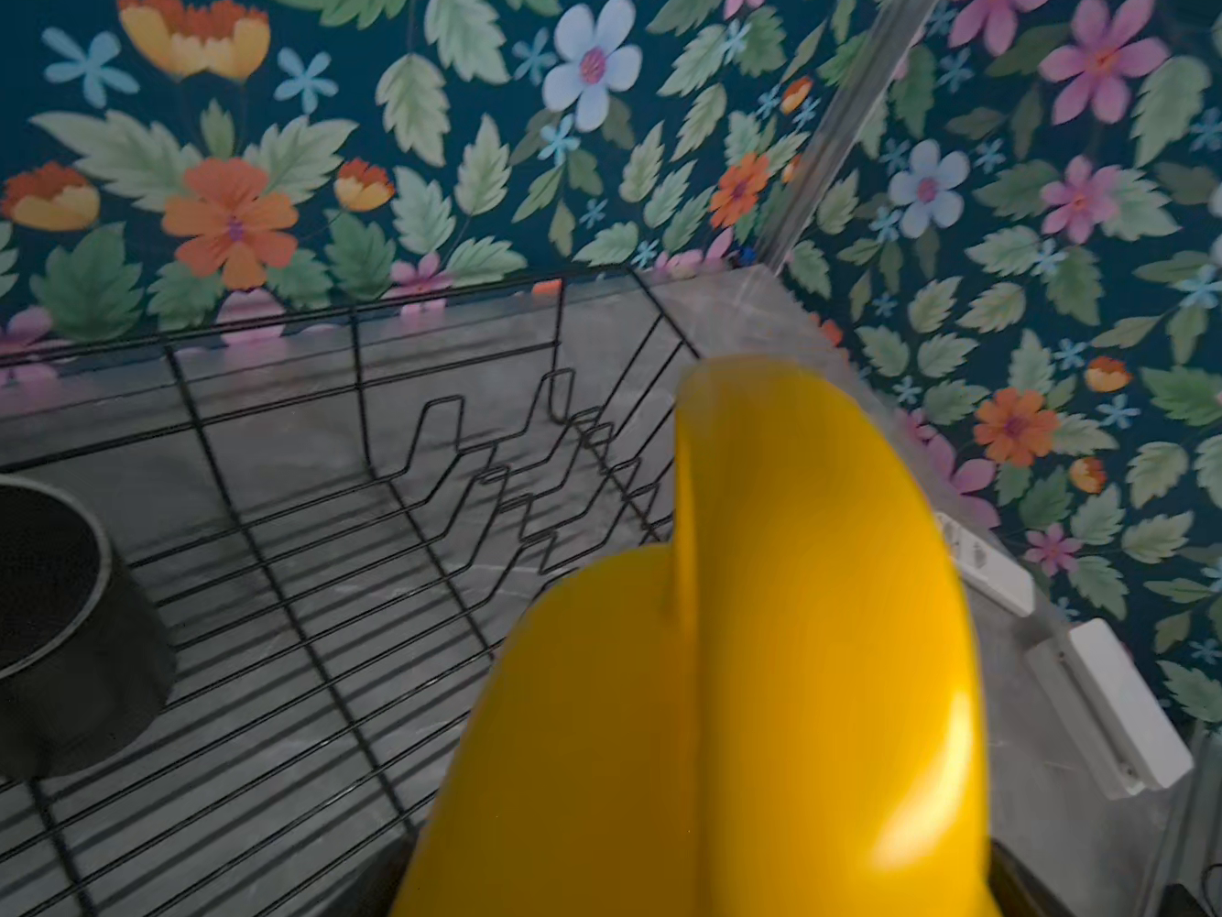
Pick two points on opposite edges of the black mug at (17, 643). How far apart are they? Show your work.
Real size: about 11.9 cm
Edges: (17, 477), (17, 778)
Apparent size = 778 - 477 = 301 px
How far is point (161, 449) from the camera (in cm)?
37.0
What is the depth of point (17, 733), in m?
0.23
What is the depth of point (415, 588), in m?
0.38
